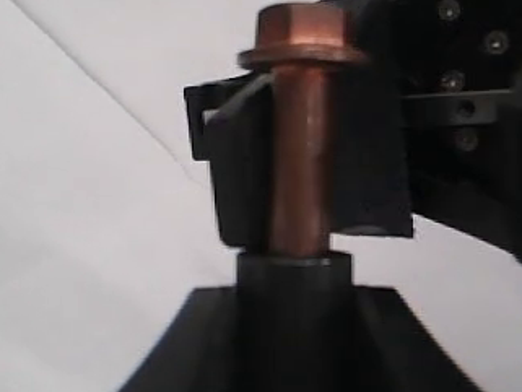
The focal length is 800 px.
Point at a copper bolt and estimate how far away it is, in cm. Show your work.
Position in the image: (301, 38)
Edges: (269, 230), (312, 4)
Apparent size = sqrt((312 - 269)^2 + (230 - 4)^2) = 230 px
Actual size: about 3.3 cm
Distance = focal length * actual size / apparent size = 800 * 3.3 / 230 = 11.5 cm
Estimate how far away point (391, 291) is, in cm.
11.2
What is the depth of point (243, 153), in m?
0.116
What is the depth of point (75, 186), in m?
0.634
